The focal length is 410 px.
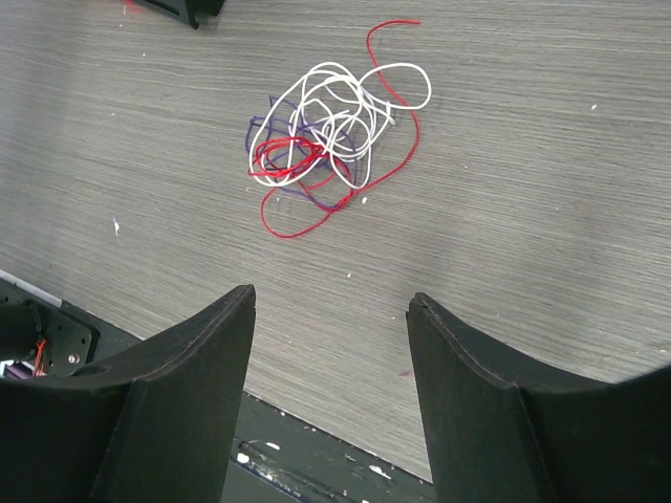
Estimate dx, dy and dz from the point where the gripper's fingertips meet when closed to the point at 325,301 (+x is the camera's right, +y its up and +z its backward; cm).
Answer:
(-0.7, -2.3, -19.2)

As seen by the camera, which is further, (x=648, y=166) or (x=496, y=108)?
(x=496, y=108)

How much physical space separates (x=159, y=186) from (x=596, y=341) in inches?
15.83

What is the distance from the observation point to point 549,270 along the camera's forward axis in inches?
11.04

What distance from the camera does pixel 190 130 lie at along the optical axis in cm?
40.7

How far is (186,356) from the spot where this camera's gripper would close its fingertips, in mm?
70

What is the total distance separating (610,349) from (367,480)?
19.9cm

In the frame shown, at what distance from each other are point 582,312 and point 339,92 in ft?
0.826

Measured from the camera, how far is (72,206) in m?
0.464

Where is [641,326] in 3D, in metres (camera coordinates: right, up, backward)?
(0.194, -0.048, -0.259)

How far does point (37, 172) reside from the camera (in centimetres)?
49.2

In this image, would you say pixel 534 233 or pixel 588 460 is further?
pixel 534 233

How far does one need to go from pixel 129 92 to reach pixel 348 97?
0.259 meters

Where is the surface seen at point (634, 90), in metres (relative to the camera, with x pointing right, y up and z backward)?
(0.197, 0.106, -0.269)

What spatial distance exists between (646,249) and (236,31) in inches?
15.27

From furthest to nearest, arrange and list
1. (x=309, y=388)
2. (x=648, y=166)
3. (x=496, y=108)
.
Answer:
(x=309, y=388) → (x=496, y=108) → (x=648, y=166)

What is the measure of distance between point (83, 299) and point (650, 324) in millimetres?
514

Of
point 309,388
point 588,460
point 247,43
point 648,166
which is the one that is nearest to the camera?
point 588,460

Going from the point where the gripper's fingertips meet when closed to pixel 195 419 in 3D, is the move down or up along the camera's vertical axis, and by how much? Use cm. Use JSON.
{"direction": "down", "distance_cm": 1.9}

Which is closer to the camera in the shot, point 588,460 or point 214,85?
point 588,460

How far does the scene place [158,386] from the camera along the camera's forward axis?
0.232 ft

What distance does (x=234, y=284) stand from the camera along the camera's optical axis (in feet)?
1.232

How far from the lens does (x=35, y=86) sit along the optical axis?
0.506m

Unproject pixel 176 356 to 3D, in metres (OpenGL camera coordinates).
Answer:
(-0.033, -0.022, -0.085)

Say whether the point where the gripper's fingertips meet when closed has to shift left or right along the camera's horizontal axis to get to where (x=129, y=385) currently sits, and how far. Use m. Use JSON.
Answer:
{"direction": "left", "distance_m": 0.029}

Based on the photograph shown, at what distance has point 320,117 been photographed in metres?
0.355

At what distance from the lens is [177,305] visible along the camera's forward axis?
1.306 feet
